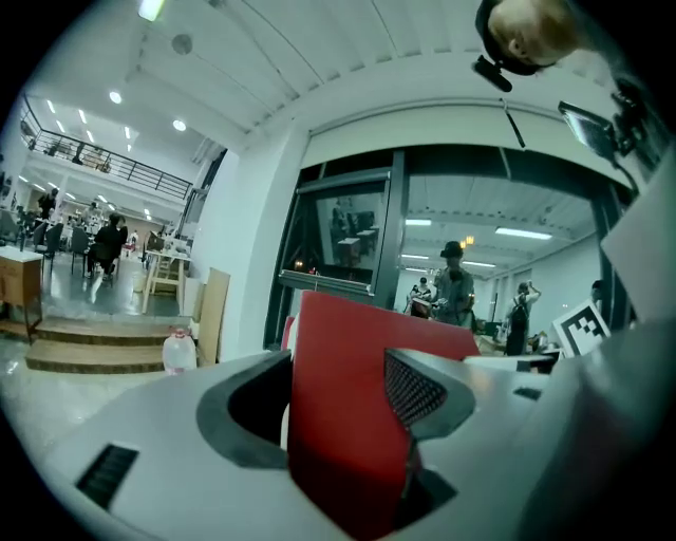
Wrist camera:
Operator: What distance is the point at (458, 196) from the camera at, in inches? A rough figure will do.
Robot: I'd say 86 in.
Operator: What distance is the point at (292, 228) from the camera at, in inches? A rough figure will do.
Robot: I'd say 53 in.
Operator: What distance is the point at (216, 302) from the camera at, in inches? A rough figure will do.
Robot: I'd say 53 in.
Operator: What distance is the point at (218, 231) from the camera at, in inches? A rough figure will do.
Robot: I'd say 63 in.
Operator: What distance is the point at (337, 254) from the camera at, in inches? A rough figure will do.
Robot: I'd say 44 in.
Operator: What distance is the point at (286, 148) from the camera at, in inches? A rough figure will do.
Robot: I'd say 46 in.
